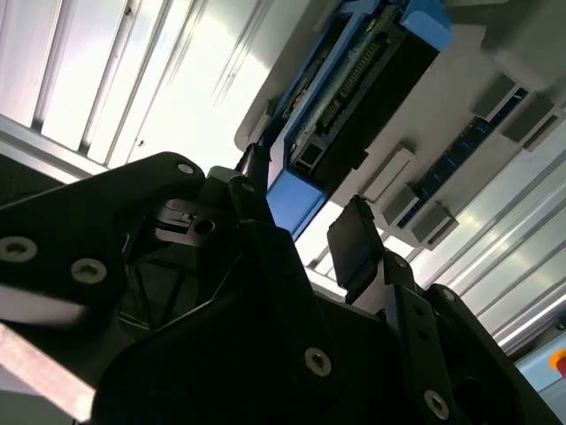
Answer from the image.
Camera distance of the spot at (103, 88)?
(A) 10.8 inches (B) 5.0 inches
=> A
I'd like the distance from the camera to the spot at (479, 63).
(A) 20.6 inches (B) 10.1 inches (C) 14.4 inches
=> B
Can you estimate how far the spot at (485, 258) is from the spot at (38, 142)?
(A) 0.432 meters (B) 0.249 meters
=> A
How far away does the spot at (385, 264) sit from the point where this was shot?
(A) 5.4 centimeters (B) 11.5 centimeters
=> B
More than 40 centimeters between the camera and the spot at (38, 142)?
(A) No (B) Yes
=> A
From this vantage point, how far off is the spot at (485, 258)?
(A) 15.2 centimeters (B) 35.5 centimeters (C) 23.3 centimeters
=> B
